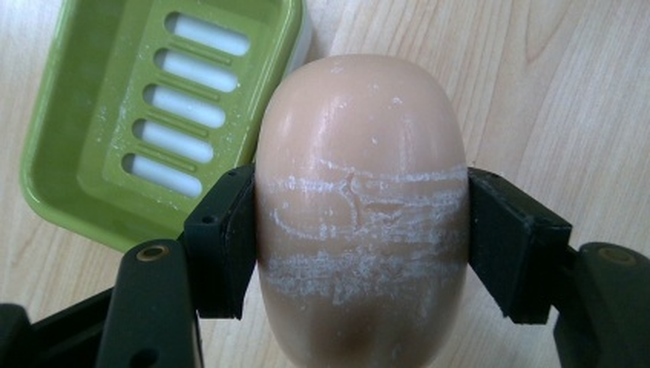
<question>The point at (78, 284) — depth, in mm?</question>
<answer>The camera is 180 mm from the point at (78, 284).</answer>
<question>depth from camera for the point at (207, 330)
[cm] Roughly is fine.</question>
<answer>Somewhere near 17 cm.</answer>
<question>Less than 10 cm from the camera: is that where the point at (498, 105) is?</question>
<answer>no</answer>
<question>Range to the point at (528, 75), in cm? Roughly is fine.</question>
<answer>Looks like 15 cm.</answer>
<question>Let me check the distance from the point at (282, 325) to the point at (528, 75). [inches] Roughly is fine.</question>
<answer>Just about 6 in.</answer>
